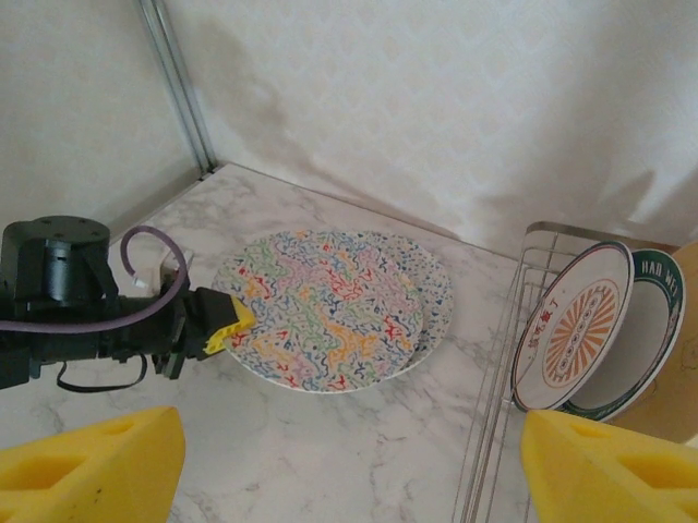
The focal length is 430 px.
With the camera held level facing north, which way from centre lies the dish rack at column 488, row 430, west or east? east
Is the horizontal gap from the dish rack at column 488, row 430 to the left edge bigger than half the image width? yes
